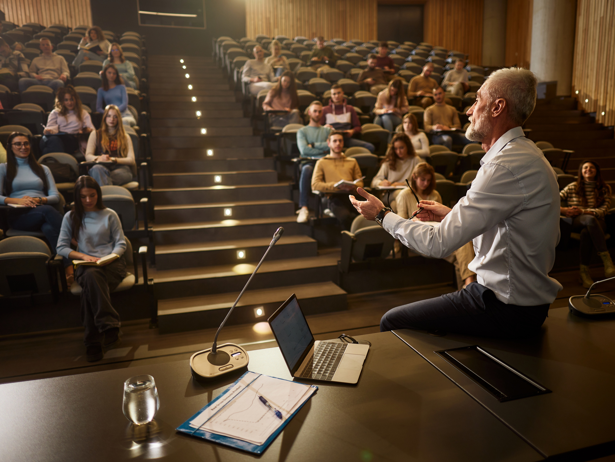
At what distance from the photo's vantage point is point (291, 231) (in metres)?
3.72

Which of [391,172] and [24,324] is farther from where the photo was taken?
[391,172]

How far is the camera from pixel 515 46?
9.97 m

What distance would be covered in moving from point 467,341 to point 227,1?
409 inches

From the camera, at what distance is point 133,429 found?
0.91 metres

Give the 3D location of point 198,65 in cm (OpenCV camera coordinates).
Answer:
(-205, -313, 821)

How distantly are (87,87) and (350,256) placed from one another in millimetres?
4160

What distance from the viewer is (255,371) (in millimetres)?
1127

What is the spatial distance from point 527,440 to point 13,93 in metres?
5.94

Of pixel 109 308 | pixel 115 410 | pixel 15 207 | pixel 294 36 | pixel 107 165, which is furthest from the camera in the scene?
pixel 294 36

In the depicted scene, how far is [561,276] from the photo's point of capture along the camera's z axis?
3581mm

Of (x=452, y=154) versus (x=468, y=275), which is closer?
(x=468, y=275)

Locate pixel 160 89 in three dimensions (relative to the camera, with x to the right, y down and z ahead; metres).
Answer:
(-2.17, -2.10, 6.44)

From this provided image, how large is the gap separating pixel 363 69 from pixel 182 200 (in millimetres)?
4870

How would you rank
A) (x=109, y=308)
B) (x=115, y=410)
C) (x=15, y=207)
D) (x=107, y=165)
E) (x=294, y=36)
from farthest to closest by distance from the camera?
1. (x=294, y=36)
2. (x=107, y=165)
3. (x=15, y=207)
4. (x=109, y=308)
5. (x=115, y=410)

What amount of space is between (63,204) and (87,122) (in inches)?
47.3

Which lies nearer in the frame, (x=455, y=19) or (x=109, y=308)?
(x=109, y=308)

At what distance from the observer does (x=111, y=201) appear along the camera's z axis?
10.5 feet

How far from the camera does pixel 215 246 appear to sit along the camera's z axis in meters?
3.37

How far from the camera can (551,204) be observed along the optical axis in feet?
3.76

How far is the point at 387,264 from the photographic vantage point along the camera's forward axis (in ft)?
10.6

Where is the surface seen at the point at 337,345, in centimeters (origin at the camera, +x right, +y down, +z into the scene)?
(9, 33, 124)

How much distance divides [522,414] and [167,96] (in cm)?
622
